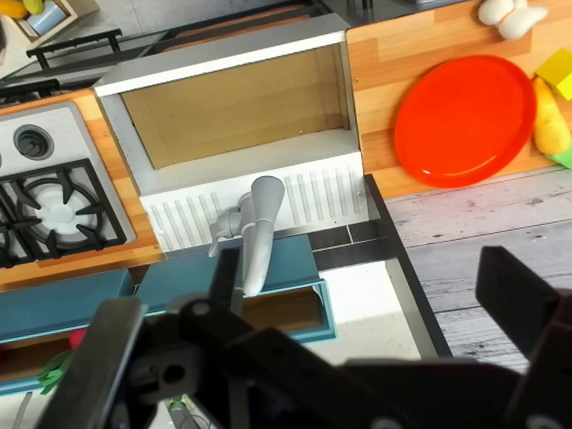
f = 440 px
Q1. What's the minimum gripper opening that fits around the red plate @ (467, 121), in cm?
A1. 18.5cm

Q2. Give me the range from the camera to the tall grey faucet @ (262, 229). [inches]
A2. 23.5in

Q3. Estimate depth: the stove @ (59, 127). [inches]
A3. 24.2in

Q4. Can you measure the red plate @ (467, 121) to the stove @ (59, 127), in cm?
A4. 56.3cm

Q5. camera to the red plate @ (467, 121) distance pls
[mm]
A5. 589mm

